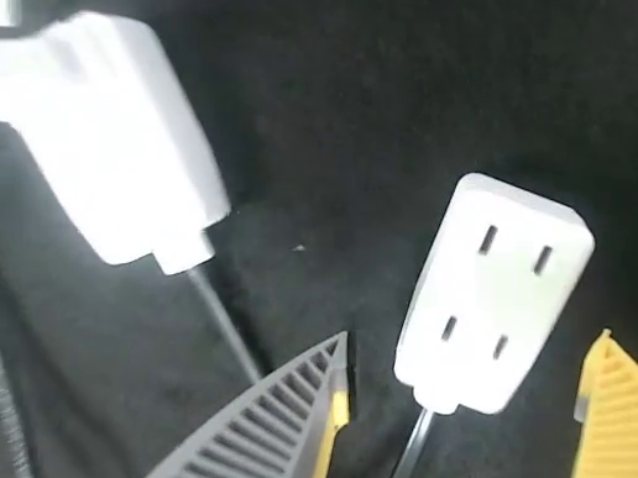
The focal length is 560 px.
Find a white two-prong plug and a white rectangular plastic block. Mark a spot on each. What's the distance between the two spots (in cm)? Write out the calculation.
White two-prong plug: at (510, 255), depth ≈ 11.9 cm
White rectangular plastic block: at (94, 100), depth ≈ 11.9 cm
Gap in the image plane ≈ 9.3 cm
Depth gap = 11.9 - 11.9 = 0.0 cm
Distance = √(gap in the image plane² + depth gap²) = √(9.3² + 0.0²) = 9.3 cm
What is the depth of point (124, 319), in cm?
15.5
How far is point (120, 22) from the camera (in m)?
0.119
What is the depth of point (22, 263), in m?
0.154
